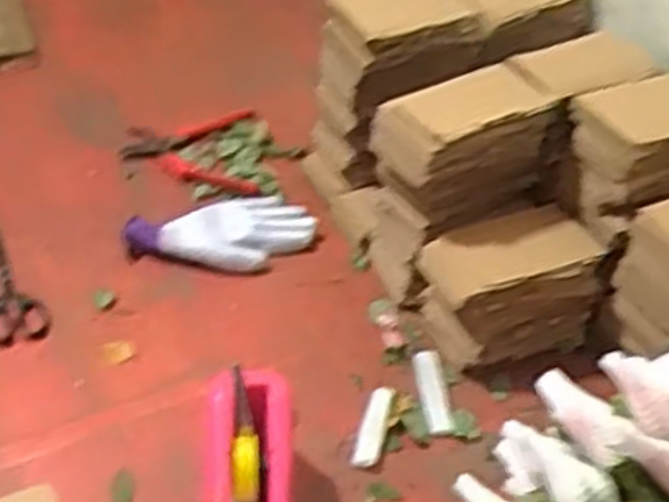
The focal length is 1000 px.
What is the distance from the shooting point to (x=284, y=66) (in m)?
1.358

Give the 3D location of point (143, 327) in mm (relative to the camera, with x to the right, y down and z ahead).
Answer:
(-191, 76, 992)

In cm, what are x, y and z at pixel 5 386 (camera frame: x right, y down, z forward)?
(-30.6, 12.6, 91.9)

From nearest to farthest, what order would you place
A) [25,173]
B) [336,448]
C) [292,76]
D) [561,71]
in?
1. [336,448]
2. [561,71]
3. [25,173]
4. [292,76]

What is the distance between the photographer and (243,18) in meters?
1.424

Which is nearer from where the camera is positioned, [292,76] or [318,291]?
[318,291]

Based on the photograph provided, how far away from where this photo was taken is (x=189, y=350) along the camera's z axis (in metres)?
0.982

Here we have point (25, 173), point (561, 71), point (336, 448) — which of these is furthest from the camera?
point (25, 173)

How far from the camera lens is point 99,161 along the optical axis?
116.8 centimetres

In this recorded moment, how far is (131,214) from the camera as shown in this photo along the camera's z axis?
1093 millimetres

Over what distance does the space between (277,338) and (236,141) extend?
0.994 ft

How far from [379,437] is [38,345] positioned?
33.8 centimetres

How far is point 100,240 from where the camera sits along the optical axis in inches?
41.80

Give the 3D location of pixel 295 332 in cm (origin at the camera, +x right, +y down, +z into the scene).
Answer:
(-3.9, 8.2, 101.3)

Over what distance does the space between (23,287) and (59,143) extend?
260 mm

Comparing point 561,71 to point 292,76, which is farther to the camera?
point 292,76

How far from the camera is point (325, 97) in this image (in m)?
1.089

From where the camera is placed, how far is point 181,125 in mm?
1357

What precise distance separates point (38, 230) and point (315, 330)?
0.318 metres

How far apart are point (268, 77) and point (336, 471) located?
0.630 m

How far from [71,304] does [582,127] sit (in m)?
0.535

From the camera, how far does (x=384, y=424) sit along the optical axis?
3.090ft

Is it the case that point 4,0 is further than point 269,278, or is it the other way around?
point 4,0
